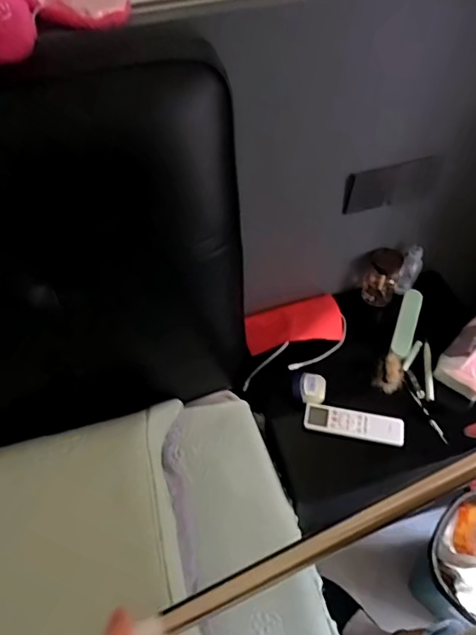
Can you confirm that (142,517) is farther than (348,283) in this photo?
No

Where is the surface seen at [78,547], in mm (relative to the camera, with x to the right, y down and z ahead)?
(-239, 345, 730)

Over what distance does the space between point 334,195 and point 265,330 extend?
0.970 feet

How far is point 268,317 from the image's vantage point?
94.4cm

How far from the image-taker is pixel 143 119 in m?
0.59

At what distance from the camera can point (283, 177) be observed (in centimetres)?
91.5

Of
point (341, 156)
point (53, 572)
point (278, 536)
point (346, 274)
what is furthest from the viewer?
point (346, 274)

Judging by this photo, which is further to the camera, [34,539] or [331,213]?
[331,213]

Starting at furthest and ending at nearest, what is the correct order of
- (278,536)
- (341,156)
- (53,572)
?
(341,156), (278,536), (53,572)

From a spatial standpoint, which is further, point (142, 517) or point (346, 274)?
point (346, 274)

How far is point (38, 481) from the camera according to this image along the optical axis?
0.74 metres

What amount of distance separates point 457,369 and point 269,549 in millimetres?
457

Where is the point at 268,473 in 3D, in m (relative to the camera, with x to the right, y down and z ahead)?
(0.052, 0.271, 0.845)

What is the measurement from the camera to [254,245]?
1.01 meters

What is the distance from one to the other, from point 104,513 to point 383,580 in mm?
736

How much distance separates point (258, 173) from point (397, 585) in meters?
0.98

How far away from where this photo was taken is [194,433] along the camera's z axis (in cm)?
84.1

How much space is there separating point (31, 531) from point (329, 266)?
2.397ft

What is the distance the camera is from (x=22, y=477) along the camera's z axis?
2.398 feet

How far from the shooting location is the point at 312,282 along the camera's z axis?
106.9 cm

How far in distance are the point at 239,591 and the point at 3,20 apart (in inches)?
20.97

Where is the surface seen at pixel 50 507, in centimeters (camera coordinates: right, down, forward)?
(-28.4, 28.7, 73.6)

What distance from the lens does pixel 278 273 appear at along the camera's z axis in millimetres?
1061
